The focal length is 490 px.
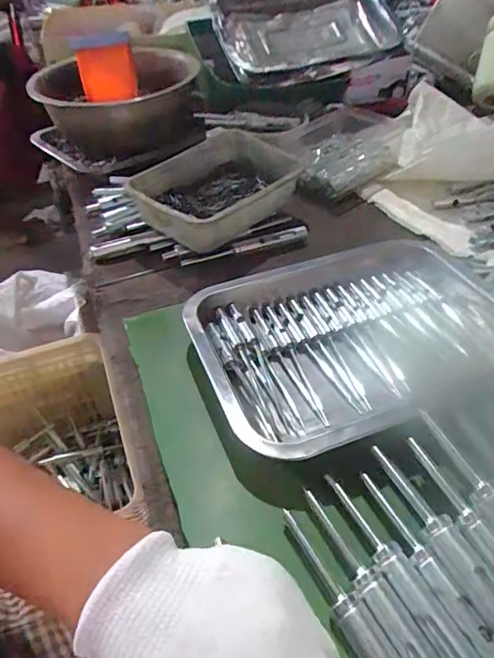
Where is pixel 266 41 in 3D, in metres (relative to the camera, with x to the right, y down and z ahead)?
(0.030, -0.439, 0.742)

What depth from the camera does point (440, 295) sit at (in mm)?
456

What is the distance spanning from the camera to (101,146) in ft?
2.401

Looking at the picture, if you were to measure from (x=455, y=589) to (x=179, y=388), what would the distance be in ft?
0.950

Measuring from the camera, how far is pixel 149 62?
73.4 centimetres

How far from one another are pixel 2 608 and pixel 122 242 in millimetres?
356

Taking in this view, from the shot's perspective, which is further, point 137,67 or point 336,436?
point 137,67

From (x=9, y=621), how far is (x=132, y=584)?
22.7 cm

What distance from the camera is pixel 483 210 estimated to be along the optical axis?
566 millimetres

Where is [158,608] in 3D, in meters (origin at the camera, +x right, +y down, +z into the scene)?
(-0.037, 0.117, 0.204)

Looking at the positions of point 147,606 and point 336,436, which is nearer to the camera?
point 147,606

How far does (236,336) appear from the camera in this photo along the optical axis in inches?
15.96

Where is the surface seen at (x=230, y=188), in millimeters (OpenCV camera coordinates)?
(-20, -171, 590)

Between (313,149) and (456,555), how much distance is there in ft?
1.761

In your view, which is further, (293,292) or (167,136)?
(167,136)

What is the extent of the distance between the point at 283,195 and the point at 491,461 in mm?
358

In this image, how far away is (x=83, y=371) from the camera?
894mm

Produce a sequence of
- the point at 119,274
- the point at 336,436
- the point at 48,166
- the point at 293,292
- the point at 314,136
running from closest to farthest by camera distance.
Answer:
the point at 336,436, the point at 293,292, the point at 119,274, the point at 314,136, the point at 48,166

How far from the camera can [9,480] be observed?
261 mm

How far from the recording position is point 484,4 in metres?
0.846

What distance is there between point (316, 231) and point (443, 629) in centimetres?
41.0

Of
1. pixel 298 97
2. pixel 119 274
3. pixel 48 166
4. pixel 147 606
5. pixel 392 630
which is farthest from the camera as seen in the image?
pixel 48 166

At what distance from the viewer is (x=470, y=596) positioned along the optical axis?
264 millimetres
